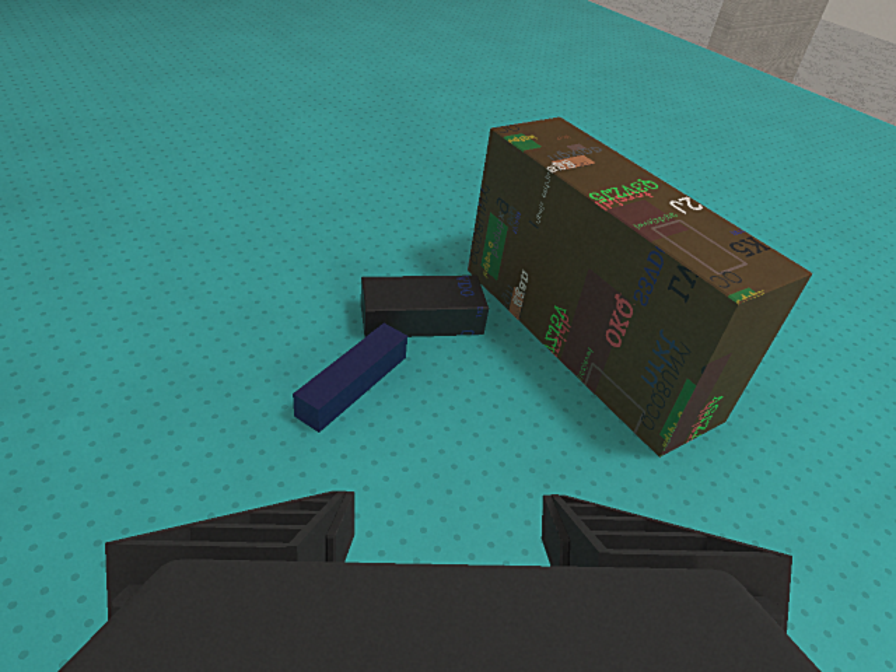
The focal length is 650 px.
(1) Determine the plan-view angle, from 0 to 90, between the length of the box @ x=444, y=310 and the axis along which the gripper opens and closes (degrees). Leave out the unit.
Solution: 11
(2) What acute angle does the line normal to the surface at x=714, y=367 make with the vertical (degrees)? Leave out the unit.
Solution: 90
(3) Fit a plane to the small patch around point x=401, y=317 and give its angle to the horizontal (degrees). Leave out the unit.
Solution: 88
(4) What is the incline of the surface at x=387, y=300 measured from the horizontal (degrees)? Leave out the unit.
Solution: 0
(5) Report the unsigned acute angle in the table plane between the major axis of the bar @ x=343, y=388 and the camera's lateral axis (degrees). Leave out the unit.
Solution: 56
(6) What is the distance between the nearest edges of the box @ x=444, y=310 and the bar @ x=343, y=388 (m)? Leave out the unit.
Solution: 0.006
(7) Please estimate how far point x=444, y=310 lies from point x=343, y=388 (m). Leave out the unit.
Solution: 0.087
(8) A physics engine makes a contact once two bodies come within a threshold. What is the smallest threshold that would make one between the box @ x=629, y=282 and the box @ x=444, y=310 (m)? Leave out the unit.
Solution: 0.016
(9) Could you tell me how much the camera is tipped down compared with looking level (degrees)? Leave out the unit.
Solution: 41
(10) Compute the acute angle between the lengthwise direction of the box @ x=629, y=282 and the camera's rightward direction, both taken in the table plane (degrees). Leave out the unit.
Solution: 57
